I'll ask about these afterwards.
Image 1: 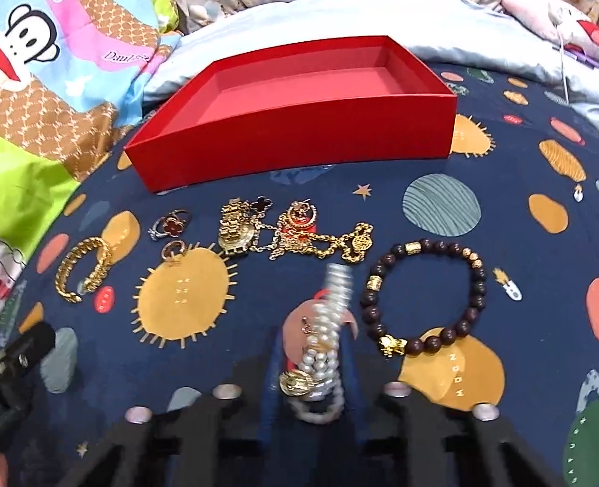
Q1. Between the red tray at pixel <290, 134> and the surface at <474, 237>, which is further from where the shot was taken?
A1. the red tray at pixel <290, 134>

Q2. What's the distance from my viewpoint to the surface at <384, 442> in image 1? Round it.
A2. 6 cm

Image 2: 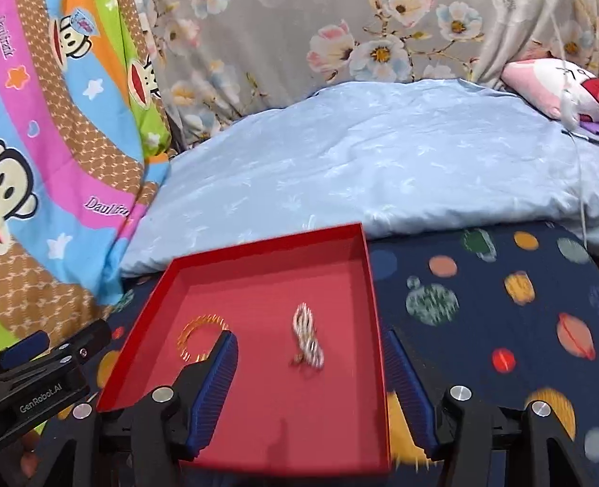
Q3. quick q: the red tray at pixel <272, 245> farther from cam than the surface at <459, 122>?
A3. no

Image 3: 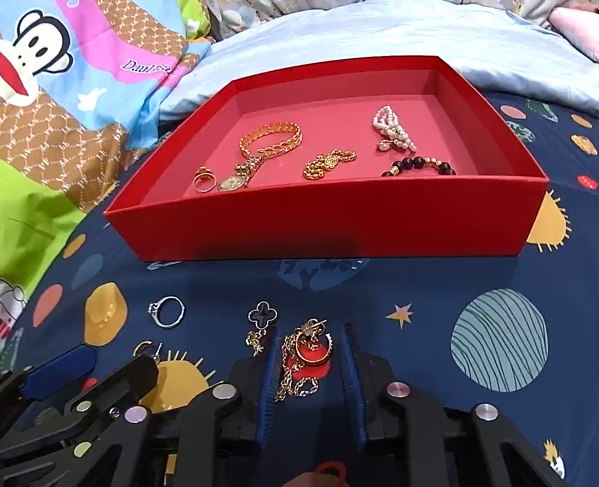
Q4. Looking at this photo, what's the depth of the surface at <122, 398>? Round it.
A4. 9 cm

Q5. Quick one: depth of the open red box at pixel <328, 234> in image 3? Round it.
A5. 14 cm

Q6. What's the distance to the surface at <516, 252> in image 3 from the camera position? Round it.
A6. 12 cm

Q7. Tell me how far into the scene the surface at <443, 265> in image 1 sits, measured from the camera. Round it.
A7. 14 cm

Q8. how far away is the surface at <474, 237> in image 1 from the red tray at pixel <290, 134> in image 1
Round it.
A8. 13 cm

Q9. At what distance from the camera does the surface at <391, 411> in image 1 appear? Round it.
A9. 7 cm

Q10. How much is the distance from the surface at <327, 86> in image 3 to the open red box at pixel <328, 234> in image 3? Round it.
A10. 23 cm

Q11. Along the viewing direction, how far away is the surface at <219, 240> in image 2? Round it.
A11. 38 cm

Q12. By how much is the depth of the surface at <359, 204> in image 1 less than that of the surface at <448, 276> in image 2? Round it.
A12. 10 cm

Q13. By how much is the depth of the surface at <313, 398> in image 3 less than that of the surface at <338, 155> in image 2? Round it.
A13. 42 cm

